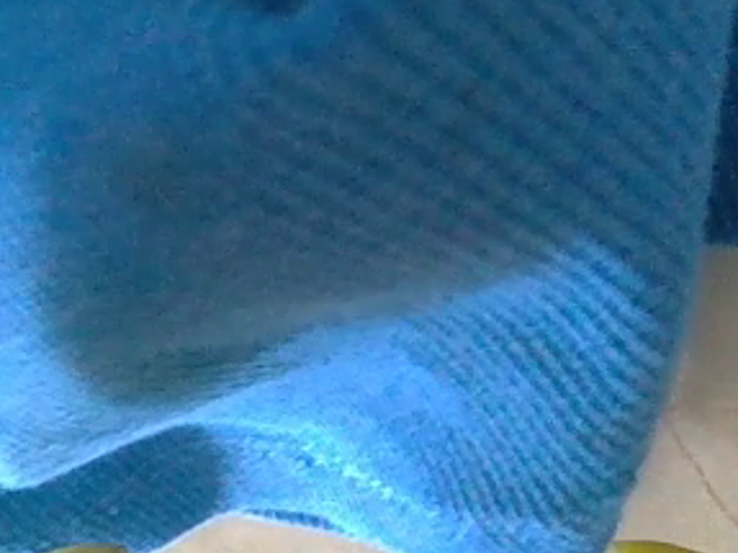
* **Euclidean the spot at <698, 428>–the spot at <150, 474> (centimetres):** 6.1
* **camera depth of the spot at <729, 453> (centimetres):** 10.7
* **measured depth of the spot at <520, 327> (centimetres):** 8.1
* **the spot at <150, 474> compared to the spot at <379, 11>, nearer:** spot at <379, 11>
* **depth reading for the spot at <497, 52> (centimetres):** 6.8
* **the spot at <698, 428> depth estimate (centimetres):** 10.8
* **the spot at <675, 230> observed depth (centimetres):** 7.7
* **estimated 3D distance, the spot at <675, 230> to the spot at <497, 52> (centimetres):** 2.0
